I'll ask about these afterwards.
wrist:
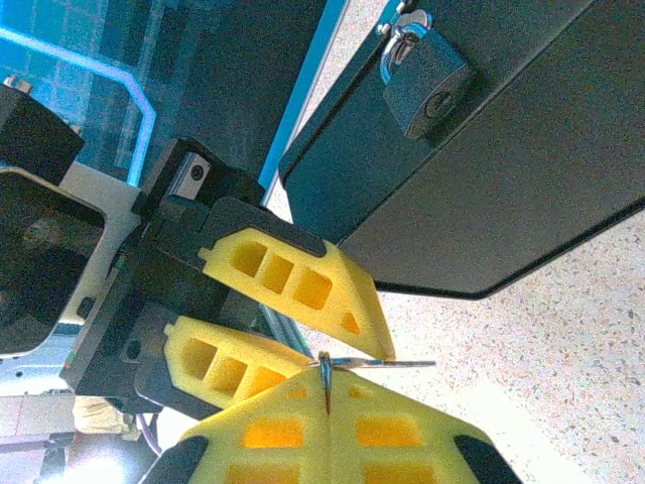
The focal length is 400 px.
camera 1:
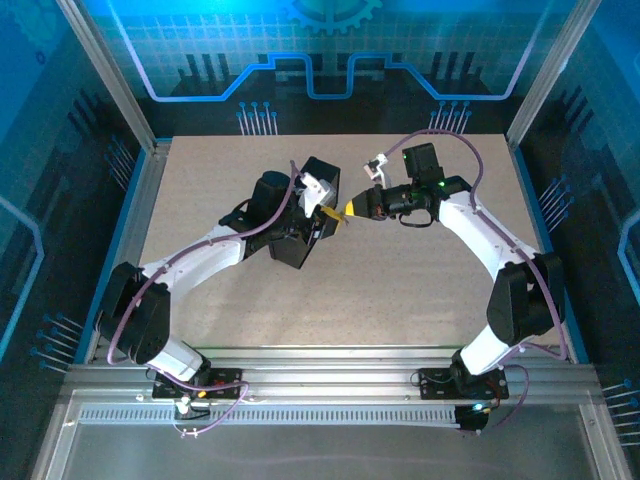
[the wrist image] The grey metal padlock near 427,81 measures 3.2 cm across.
